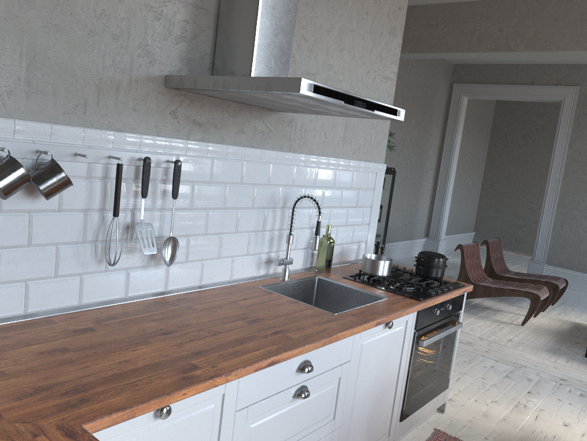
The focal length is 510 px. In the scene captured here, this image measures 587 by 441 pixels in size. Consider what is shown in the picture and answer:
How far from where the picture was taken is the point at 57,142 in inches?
67.7

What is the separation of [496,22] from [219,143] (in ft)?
13.2

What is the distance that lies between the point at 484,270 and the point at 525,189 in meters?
4.42

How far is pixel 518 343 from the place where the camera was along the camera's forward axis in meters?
4.82

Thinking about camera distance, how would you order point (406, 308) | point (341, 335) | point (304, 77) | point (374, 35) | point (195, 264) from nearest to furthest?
point (341, 335)
point (195, 264)
point (406, 308)
point (304, 77)
point (374, 35)

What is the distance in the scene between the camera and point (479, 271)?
6.02 meters

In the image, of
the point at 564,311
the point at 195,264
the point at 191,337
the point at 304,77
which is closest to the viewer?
the point at 191,337

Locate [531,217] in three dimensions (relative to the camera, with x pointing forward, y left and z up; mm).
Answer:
(10153, -4313, 63)

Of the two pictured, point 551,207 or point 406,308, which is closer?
point 406,308

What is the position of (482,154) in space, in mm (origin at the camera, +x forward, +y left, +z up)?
(10468, -3442, 1353)

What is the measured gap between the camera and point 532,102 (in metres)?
10.1

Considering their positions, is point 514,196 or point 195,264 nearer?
point 195,264

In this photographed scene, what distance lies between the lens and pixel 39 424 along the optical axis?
1.15 meters

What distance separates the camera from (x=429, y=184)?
875 centimetres

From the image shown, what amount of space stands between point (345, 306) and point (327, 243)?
1.23 ft

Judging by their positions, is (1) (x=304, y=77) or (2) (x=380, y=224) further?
(2) (x=380, y=224)

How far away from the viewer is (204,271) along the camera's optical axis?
2.35 m

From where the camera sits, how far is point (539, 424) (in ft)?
10.7

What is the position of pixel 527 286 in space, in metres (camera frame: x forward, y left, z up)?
(5.70, -2.37, -0.74)

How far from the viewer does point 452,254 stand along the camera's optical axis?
935 centimetres

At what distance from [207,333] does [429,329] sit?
1381 mm

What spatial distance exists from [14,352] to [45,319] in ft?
0.91

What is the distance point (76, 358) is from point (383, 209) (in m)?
5.18
